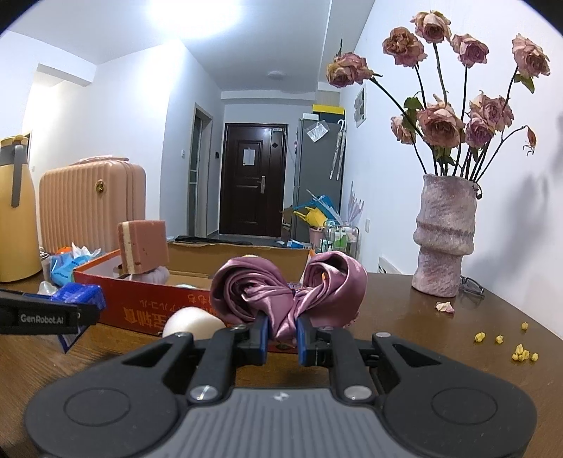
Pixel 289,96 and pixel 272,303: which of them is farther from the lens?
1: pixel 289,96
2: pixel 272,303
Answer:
1
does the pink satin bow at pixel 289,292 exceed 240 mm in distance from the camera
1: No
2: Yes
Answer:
1
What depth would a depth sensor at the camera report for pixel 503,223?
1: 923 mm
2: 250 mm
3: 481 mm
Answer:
3
